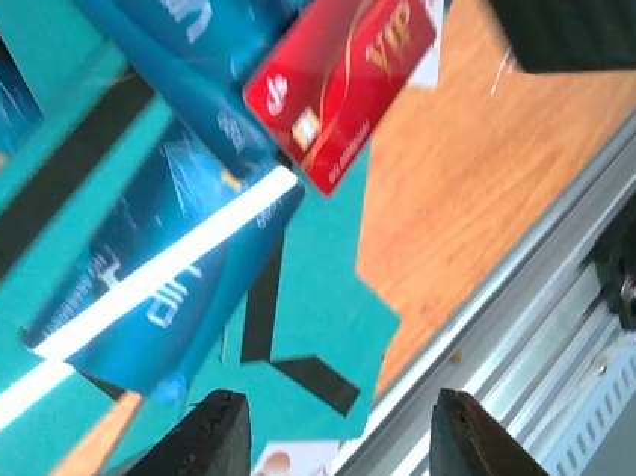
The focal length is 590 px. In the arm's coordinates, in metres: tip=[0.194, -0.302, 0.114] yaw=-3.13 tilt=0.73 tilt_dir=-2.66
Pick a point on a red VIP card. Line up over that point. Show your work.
Red VIP card: pixel (345, 82)
Where the gripper would land: (129, 286)
Offset right in the picture ≈ 0.078 m
Offset up in the picture ≈ 0.063 m
Picture right, in the arm's axes = (cos(yaw), sin(yaw)) = (cos(-3.13), sin(-3.13)) = (-1.000, -0.012)
Picture up, in the arm's axes = (-sin(yaw), cos(yaw)) = (0.012, -1.000)
Move = offset right * picture right + offset up * picture up = 0.078 * (-1.000, -0.012) + 0.063 * (0.012, -1.000) = (-0.077, -0.064) m
New position = tip + move = (0.194, -0.302) + (-0.077, -0.064) = (0.117, -0.366) m
Length of the move = sqrt((-0.077)^2 + (-0.064)^2) = 0.100 m
Lined up before the move (within 0.02 m)? 0.100 >= 0.02, so no
